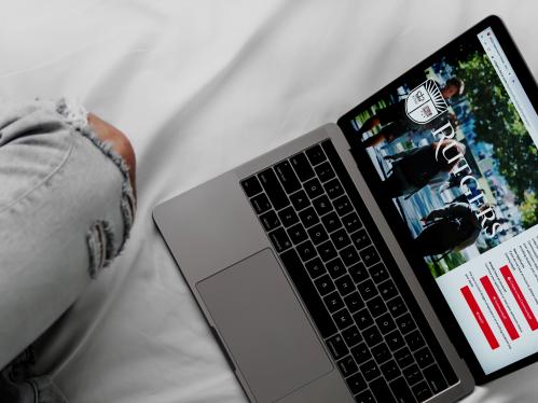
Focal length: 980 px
For this image, determine the depth of pixel (30, 278).
around 78.7 centimetres
The keyboard key near (308, 293) closer than 65 centimetres to the lens?
no
How far is pixel (152, 63) from me, looking through this camera?
around 106.4 centimetres
